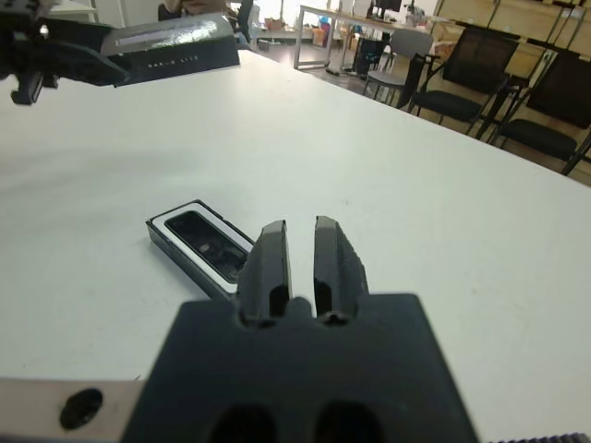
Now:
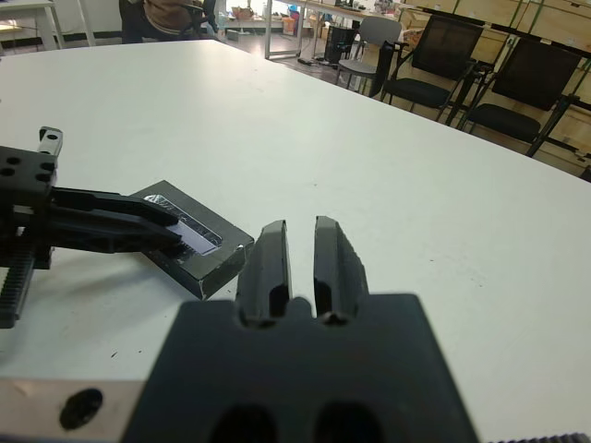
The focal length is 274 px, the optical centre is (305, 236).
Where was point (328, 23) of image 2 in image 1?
[358, 35]
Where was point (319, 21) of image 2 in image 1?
[349, 33]
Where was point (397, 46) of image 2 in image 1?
[428, 58]
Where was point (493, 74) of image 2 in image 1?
[528, 89]
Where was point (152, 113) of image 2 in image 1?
[180, 120]
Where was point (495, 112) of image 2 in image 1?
[529, 127]
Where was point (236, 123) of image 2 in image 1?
[262, 132]
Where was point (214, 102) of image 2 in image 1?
[241, 111]
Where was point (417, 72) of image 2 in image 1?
[448, 85]
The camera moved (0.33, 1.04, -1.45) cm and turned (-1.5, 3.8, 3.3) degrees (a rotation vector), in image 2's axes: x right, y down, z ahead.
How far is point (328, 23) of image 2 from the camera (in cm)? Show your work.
In image 1: (358, 35)
Lens distortion: small
Corrected for the turn = (358, 35) rotated by (1.5, -3.8, -3.3) degrees = (328, 23)
Shift in x = 328 - 328 = 0 px, too small to triangulate
Estimated depth ≈ 358.4 cm
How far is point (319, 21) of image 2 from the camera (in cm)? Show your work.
In image 1: (349, 33)
Lens distortion: small
Corrected for the turn = (349, 33) rotated by (1.5, -3.8, -3.3) degrees = (319, 21)
Shift in x = 319 - 319 = 0 px, too small to triangulate
Estimated depth ≈ 363.8 cm
